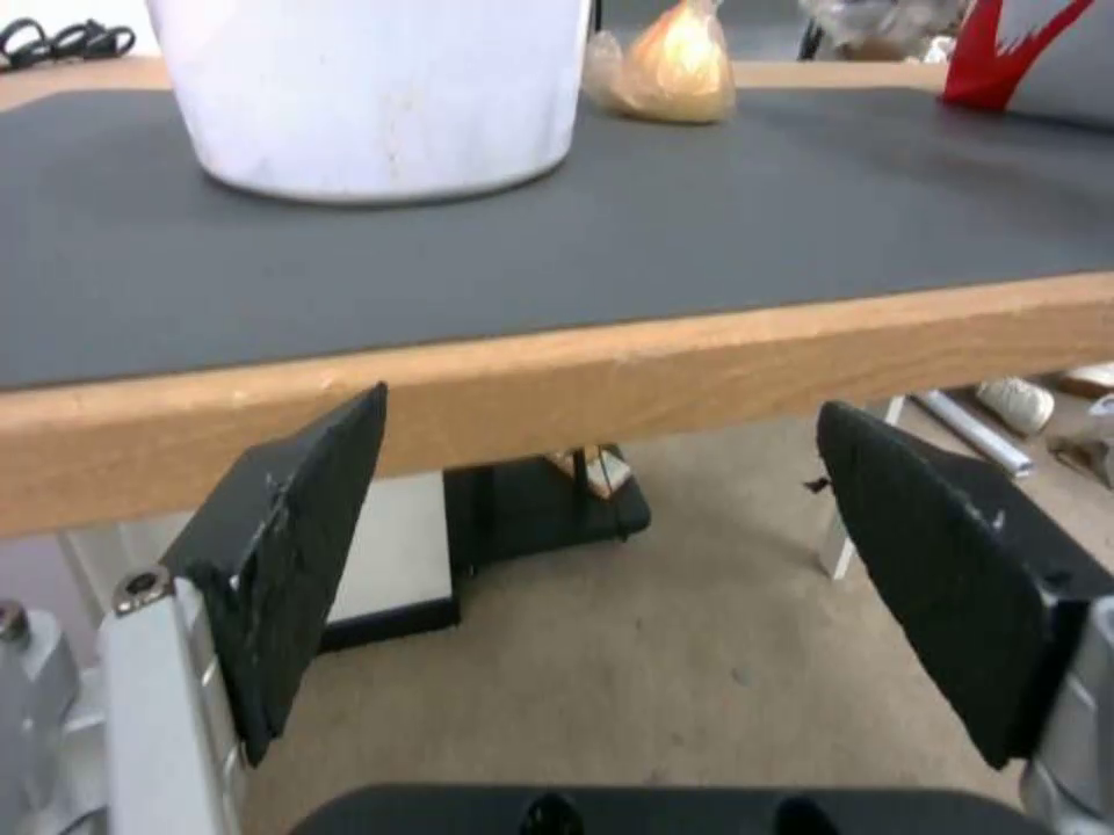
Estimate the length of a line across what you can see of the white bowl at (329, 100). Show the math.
True size ≈ 17.0 cm
Opposite edges: (178, 100), (576, 100)
Apparent size = 576 - 178 = 398 px
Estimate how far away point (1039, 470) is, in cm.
150.4
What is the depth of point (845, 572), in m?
1.20
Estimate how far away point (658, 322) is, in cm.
16.6
